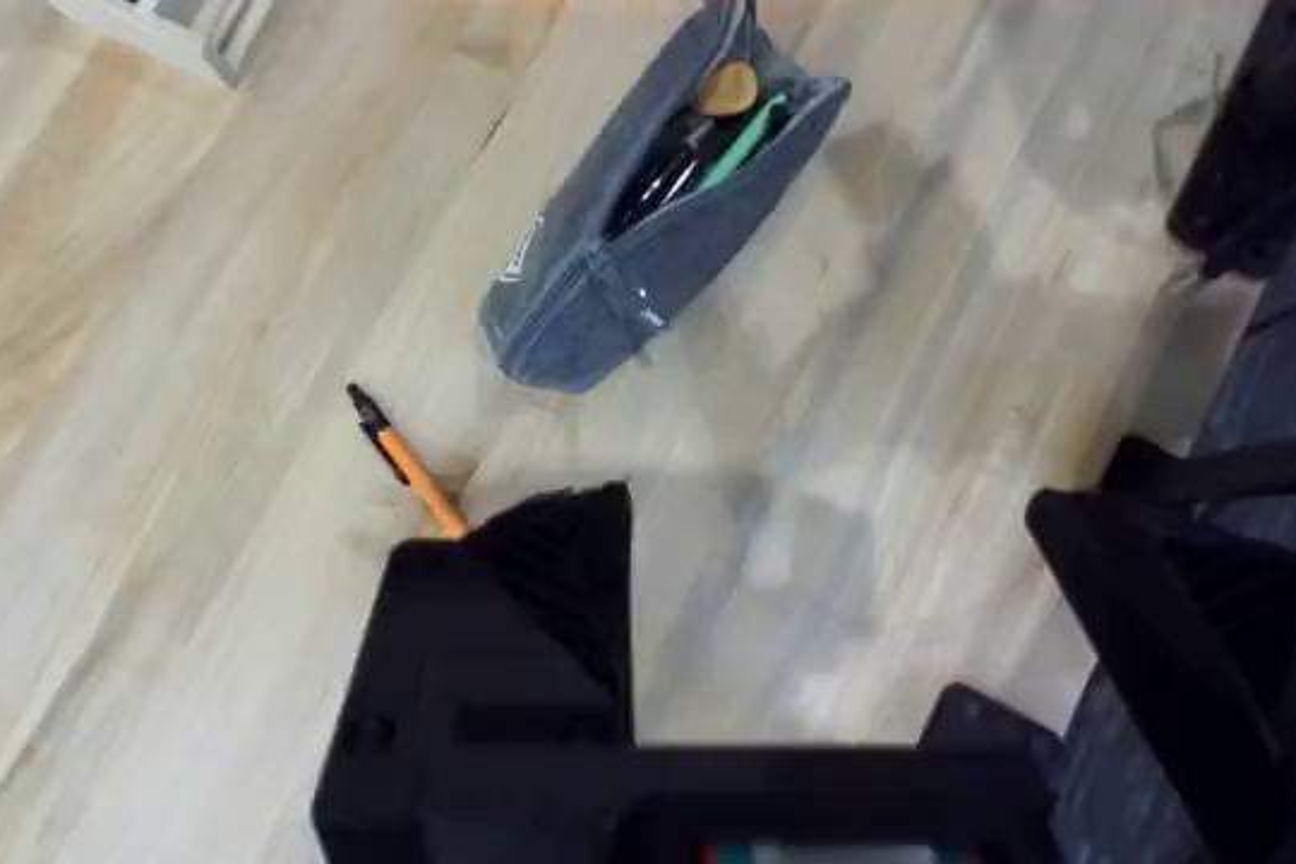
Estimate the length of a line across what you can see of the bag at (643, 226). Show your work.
Physical span ≈ 23.4 cm
Opposite edges: (526, 383), (775, 51)
Span in the image = √((775 - 526)² + (383 - 51)²) = 415 px
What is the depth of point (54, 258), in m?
0.49
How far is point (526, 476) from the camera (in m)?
0.49
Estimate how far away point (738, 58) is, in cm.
49.6
